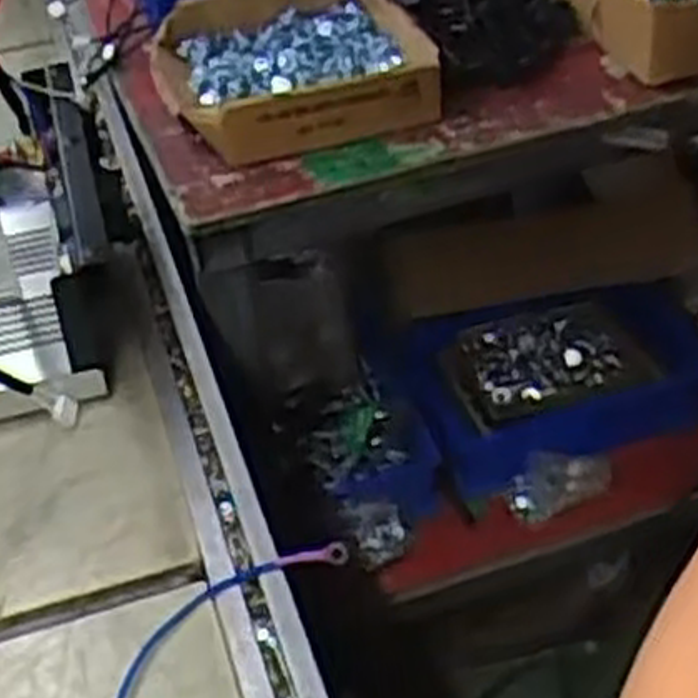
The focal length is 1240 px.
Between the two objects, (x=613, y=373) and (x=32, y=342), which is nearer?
(x=32, y=342)

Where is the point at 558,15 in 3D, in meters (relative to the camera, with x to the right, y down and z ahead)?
(0.173, -0.275, 1.011)

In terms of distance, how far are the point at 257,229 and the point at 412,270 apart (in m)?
0.443

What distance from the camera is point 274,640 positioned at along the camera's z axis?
2.160 ft

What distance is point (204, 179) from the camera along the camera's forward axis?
935 mm

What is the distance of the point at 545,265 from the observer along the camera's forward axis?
4.636 ft

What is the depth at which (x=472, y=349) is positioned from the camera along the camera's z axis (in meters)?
1.368

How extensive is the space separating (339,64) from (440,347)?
0.447 meters

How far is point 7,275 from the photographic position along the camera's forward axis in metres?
0.888

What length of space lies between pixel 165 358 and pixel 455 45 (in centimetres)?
35.6

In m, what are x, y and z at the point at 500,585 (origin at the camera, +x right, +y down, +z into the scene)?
(0.151, 0.235, 1.272)

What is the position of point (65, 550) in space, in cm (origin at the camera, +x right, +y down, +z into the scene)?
(-16.0, 11.3, 70.6)

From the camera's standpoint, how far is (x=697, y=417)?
1316mm

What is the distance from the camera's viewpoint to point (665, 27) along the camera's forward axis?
3.162 feet

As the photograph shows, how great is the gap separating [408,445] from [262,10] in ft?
1.545

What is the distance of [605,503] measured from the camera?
1264 millimetres

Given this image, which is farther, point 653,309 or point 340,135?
point 653,309

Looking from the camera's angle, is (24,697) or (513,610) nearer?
(24,697)

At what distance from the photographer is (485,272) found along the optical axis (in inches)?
54.26

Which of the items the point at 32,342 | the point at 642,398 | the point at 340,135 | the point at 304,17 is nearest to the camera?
the point at 32,342

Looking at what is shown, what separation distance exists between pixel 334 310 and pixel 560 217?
0.279 metres

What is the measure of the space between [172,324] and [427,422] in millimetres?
491

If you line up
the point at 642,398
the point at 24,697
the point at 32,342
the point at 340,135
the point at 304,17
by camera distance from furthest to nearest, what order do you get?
the point at 642,398 → the point at 304,17 → the point at 340,135 → the point at 32,342 → the point at 24,697
